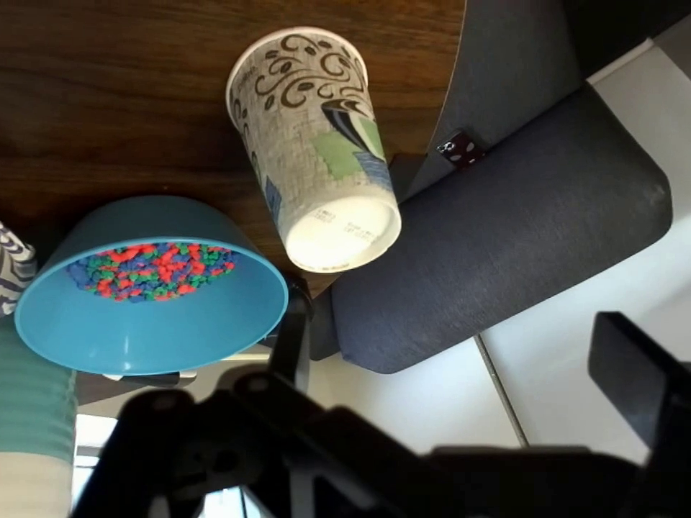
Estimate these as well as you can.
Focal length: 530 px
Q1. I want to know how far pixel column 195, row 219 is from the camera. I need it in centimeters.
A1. 34.4

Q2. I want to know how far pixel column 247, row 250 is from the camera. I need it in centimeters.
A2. 33.9

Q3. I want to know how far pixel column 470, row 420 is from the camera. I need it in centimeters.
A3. 137.3

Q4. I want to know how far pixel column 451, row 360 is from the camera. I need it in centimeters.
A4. 146.2

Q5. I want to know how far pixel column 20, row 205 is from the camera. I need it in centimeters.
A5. 34.3

